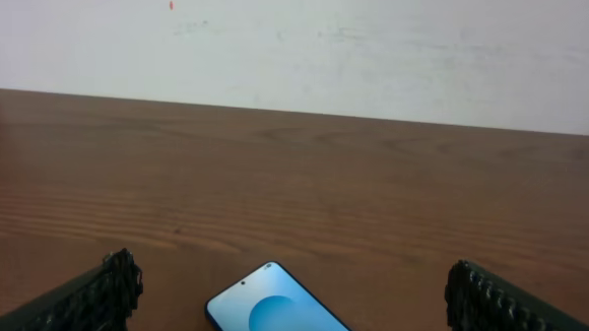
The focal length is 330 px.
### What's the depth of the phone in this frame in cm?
28.4 cm

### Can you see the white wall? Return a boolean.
true

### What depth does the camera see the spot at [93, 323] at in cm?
8.0 cm

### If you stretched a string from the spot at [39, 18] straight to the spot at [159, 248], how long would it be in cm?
48.4 cm

